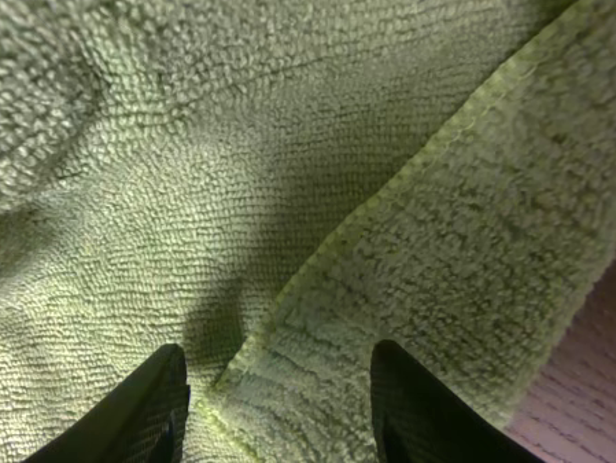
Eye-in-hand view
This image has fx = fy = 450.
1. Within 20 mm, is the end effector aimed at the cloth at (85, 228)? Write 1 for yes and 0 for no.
0
